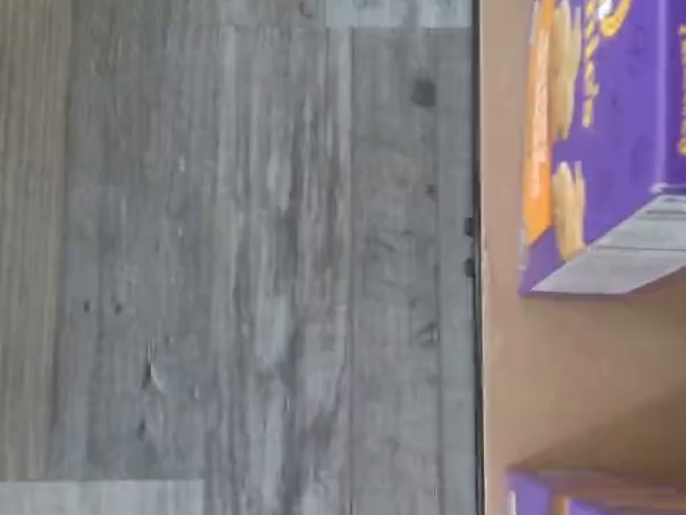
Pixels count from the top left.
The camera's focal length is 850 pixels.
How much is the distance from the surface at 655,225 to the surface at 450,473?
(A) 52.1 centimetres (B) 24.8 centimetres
(B)
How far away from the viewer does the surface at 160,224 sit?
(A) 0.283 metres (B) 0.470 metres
(B)
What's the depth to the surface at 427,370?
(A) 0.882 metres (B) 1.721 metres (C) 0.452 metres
(C)
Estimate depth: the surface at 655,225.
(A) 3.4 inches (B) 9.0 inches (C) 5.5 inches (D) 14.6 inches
(B)
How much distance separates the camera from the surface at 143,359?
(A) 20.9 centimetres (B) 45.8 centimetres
(B)
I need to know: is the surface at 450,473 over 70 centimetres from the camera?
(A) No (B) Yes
(A)
